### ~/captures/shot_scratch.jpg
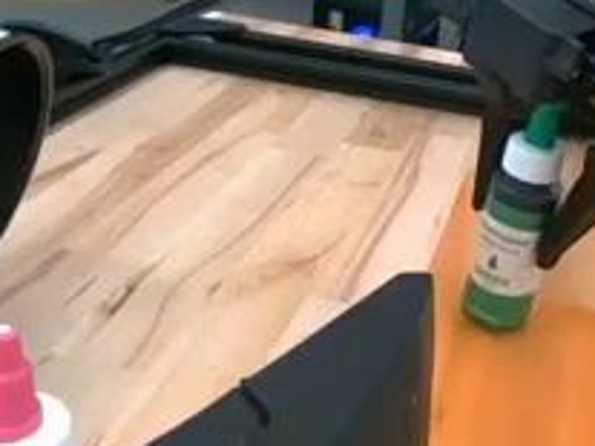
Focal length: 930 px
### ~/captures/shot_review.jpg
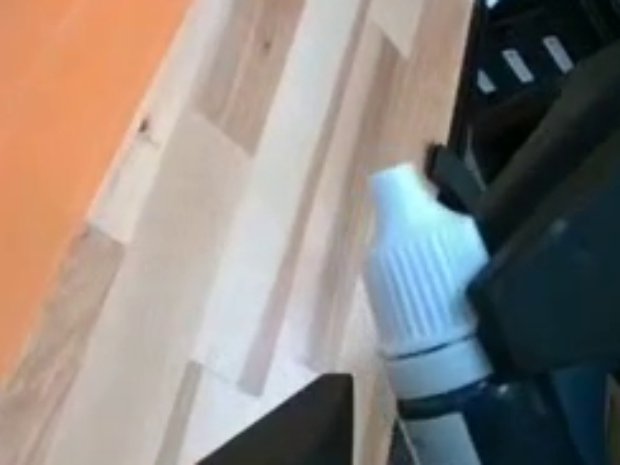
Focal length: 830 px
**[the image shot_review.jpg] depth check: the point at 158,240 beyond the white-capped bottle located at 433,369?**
yes

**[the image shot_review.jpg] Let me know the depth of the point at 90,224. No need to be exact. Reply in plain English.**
Maybe 31 centimeters.

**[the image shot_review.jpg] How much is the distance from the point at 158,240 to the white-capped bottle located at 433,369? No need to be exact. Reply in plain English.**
It comes to 26 centimeters.

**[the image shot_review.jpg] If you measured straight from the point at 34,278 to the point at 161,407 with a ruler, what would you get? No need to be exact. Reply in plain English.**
It's about 7 centimeters.

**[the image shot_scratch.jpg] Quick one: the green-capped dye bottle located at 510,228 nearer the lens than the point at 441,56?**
yes

